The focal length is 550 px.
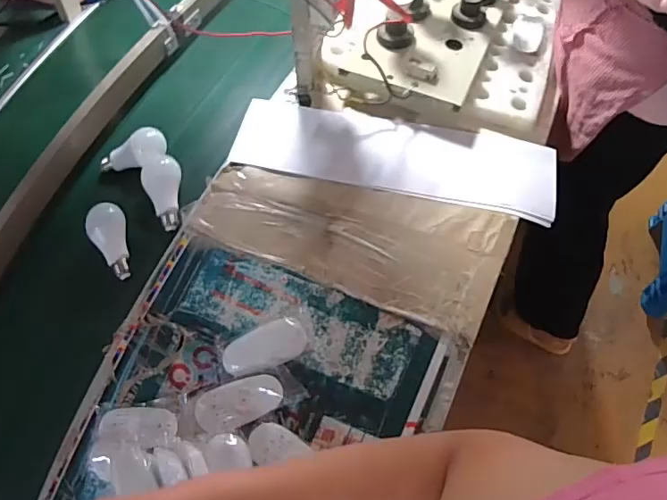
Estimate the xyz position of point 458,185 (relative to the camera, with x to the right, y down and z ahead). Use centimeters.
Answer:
(17.4, -9.1, 75.8)

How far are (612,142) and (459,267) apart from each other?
0.780 m

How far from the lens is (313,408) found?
0.631 metres

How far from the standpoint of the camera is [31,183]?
70.3cm

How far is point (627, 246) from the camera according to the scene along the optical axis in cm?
154.2

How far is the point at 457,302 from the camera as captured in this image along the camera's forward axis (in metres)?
0.686

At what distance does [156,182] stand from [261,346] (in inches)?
10.96

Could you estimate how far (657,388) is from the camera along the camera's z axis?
1.343 m

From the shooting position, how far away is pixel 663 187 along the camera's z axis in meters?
1.646

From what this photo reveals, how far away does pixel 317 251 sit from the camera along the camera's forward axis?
72.7cm

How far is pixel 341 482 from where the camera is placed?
0.328m

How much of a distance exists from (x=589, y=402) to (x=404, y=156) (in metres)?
0.986

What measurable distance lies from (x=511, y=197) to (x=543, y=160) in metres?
0.102

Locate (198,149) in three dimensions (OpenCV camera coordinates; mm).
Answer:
(-207, -150, 804)

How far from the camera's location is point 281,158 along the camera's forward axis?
31.74 inches

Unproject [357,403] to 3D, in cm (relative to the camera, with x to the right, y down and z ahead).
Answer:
(2.5, 18.0, 63.2)

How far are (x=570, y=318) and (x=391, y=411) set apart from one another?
904 mm
